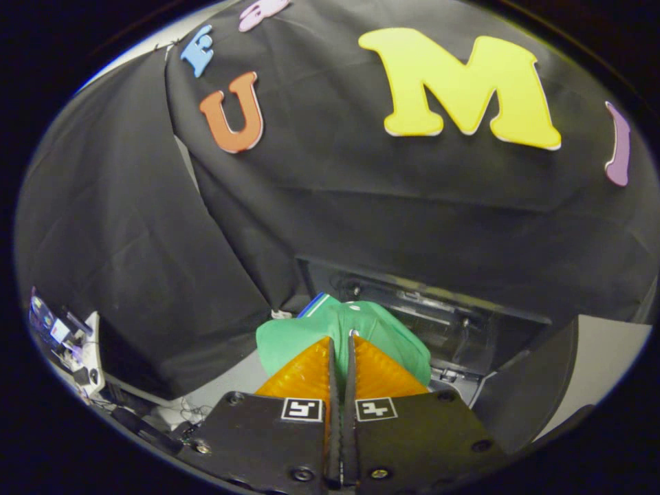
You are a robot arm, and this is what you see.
Prompt: Would you say the black cloth wall at column 338, row 205 or the point at column 199, row 346 is farther from the camera?
Response: the point at column 199, row 346

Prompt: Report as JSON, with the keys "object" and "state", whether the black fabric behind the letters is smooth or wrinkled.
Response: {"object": "black fabric", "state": "wrinkled"}

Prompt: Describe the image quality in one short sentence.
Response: The image has strong fisheye distortion with dark, rounded edges.

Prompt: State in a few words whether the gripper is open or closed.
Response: Closed, or nearly so

Prompt: Please estimate how far the black cloth wall at column 338, row 205 lies from the point at column 227, row 355. [centimetres] A rough figure will do.
Response: 126 cm

Prompt: Compute the depth of the point at column 296, row 190 in camera coordinates. [centimetres] A rough figure will do.
Response: 62 cm

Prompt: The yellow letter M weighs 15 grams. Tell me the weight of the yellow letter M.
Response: 15 grams

